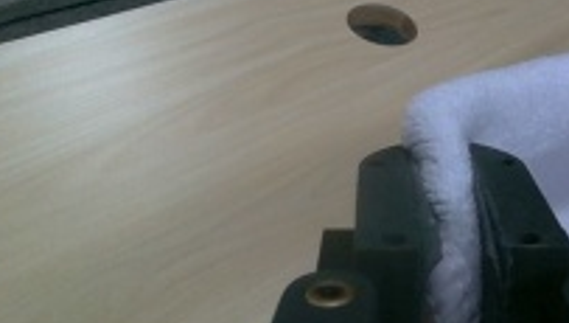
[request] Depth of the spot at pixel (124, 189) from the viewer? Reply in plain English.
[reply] Looks like 29.8 centimetres.
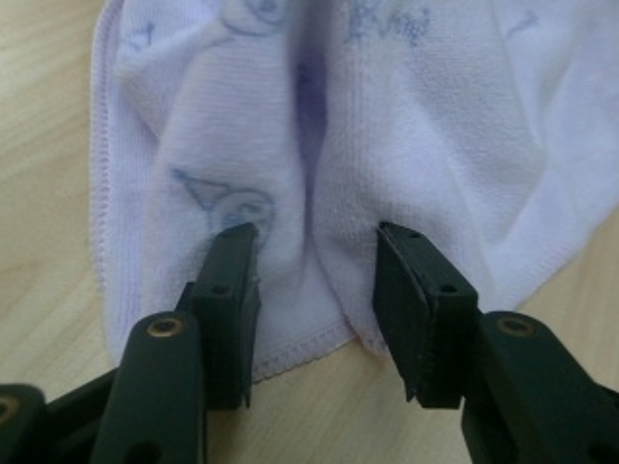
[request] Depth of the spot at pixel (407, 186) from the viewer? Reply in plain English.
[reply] Looks like 9.8 centimetres.
